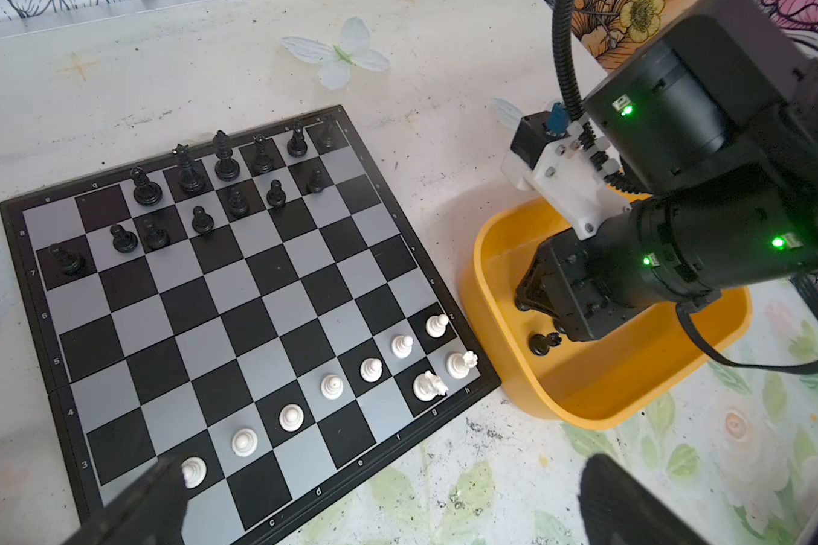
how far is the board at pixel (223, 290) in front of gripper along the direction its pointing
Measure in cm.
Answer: 20.3 cm.
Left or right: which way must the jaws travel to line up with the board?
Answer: Left for the board.
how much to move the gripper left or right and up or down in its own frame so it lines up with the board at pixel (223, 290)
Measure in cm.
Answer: It's 12.0 cm to the left and 7.6 cm down.
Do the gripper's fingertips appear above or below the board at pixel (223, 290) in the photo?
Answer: The gripper's fingertips appear below the board at pixel (223, 290) in the photo.
